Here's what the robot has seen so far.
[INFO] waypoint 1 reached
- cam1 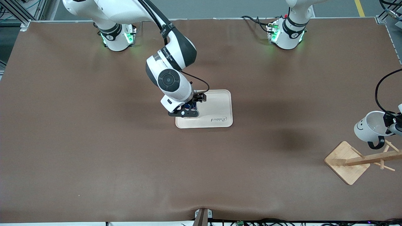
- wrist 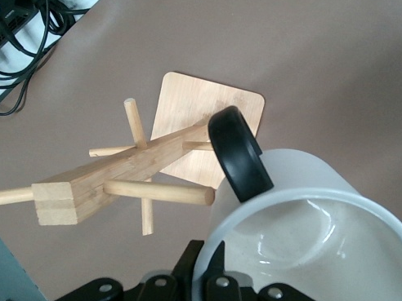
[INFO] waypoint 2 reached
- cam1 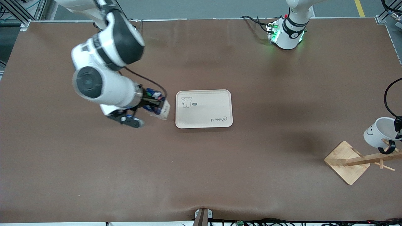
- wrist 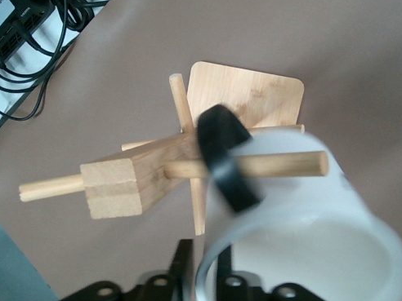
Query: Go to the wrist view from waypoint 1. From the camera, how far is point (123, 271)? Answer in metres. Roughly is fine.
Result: 0.58 m.
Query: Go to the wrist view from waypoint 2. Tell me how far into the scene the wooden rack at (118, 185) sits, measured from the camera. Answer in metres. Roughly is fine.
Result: 0.13 m.
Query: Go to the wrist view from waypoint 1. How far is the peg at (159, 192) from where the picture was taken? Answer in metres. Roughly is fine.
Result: 0.18 m.
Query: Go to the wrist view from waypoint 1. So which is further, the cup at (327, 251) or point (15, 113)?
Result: Point (15, 113).
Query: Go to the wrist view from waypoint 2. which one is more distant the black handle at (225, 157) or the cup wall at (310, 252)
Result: The cup wall.
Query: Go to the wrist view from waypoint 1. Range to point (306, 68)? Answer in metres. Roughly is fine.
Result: 0.44 m.
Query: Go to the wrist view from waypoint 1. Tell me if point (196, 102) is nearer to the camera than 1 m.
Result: Yes.
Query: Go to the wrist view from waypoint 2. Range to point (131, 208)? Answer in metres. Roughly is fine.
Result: 0.13 m.
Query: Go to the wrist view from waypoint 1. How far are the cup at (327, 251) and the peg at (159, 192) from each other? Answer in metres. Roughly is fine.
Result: 0.11 m.
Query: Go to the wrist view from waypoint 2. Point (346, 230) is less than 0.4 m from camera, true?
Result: Yes.
